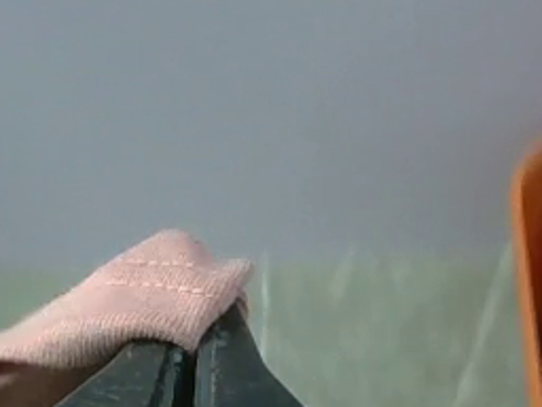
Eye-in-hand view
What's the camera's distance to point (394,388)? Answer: Around 70.9 cm.
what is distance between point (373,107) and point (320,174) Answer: Around 9.6 cm.
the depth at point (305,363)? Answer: Around 74.9 cm.
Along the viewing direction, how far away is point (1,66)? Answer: Around 75.0 cm.
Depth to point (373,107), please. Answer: Around 70.8 cm.
